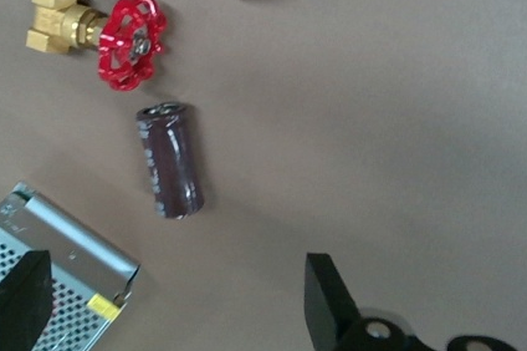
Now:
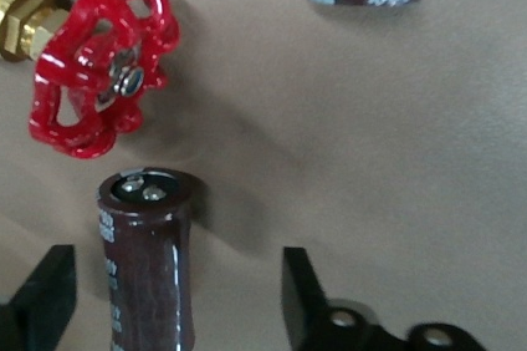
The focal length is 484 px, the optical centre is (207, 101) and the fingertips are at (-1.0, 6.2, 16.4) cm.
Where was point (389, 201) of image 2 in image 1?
[296, 96]
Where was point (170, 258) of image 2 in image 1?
[180, 142]
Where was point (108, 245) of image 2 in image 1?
[145, 141]
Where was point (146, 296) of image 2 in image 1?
[169, 167]
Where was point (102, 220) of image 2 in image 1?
[140, 128]
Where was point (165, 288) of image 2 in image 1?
[179, 161]
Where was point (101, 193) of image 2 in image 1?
[138, 115]
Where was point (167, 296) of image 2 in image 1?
[181, 166]
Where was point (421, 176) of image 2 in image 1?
[311, 78]
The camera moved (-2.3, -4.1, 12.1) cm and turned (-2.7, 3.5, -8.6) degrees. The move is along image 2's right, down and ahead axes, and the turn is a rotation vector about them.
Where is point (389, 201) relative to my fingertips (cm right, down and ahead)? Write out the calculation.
Same point in image 1: (296, 96)
Lens distortion: small
With the camera's turn undone = (296, 96) rotated by (2.7, -3.5, 8.6) degrees = (267, 84)
Parallax in x = 267 − 389 = -122 px
Pixels from centre = 267 − 207 = 60 px
Depth = (focal length × move right − pixels from centre × move ahead) / parallax = (484 × (-2.3) − 60 × 12.1) / (-122) = (-1113.2 − 726) / (-122) = -1839.2 / (-122) = 15.1 cm
Right of the camera = (x − centre x) × depth / focal length = (389 − 207) × 15.1 / 484 = 5.7 cm
Down from the camera = (y − centre y) × depth / focal length = (201 − 101) × 15.1 / 484 = 3.1 cm
Offset = (right, down, depth) − fingertips = (5.7, 3.1, 15.1) − (-1.0, 6.2, 16.4) = (6.7, -3.1, -1.3) cm
Is that point where the fingertips would close? no
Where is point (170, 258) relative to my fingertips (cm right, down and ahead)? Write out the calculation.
Same point in image 1: (180, 142)
Lens distortion: small
With the camera's turn undone = (180, 142) rotated by (2.7, -3.5, 8.6) degrees = (146, 113)
Parallax in y = 113 − 258 = -145 px
Pixels from centre = 113 − 101 = 12 px
Depth = (focal length × move down − pixels from centre × move ahead) / parallax = (484 × (-4.1) − 12 × 12.1) / (-145) = (-1984.4 − 145.2) / (-145) = -2129.6 / (-145) = 14.7 cm
Right of the camera = (x − centre x) × depth / focal length = (170 − 207) × 14.7 / 484 = -1.1 cm
Down from the camera = (y − centre y) × depth / focal length = (258 − 101) × 14.7 / 484 = 4.8 cm
Offset = (right, down, depth) − fingertips = (-1.1, 4.8, 14.7) − (-1.0, 6.2, 16.4) = (-0.1, -1.4, -1.7) cm
Is that point where the fingertips would close? maybe
